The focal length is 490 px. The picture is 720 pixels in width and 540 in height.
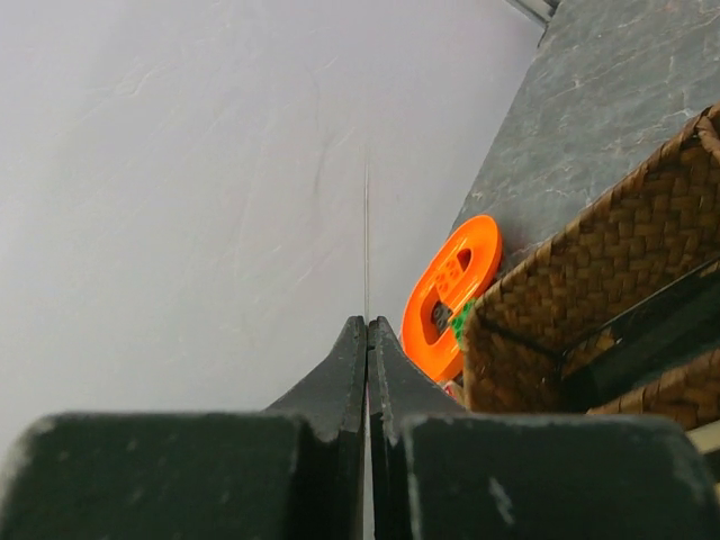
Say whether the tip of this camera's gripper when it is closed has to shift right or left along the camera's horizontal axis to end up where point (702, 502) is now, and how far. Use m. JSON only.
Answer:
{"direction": "right", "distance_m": 0.019}

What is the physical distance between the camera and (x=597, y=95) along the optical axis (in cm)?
39.1

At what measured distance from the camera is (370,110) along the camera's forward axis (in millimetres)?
565

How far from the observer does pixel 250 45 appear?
0.521 m

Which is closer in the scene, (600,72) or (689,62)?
(689,62)

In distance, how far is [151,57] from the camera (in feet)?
1.640

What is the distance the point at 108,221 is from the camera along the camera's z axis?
518 millimetres

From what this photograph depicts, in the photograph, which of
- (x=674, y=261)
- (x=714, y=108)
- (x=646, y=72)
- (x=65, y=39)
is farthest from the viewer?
(x=65, y=39)

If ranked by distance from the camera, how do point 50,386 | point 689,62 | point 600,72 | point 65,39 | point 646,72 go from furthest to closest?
point 50,386, point 65,39, point 600,72, point 646,72, point 689,62

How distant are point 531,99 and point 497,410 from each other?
36.3cm

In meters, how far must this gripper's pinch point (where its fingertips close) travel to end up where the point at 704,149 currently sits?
0.162

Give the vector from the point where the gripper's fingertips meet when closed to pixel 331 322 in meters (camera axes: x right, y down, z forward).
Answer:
(-0.037, 0.047, 0.450)

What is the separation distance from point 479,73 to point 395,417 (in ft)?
1.950

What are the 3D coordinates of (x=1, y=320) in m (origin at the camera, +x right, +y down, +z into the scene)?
(-0.371, 0.052, 0.510)

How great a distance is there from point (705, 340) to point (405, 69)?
17.68 inches

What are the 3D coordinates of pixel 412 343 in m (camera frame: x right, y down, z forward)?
(0.048, 0.067, 0.439)

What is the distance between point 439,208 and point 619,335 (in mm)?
362

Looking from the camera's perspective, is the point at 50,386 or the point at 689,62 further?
the point at 50,386

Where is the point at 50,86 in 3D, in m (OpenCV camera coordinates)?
(-0.304, -0.181, 0.483)

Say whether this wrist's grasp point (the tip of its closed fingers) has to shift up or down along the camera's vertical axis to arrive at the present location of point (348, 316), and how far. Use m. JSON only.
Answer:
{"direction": "down", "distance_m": 0.040}

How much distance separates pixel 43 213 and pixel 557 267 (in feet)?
1.632

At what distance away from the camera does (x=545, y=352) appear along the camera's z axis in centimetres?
29.2

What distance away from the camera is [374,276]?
60.2 centimetres

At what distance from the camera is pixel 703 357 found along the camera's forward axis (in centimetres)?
15.0

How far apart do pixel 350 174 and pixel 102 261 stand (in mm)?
287

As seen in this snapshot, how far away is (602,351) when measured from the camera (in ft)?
0.893

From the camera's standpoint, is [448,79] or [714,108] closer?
[714,108]
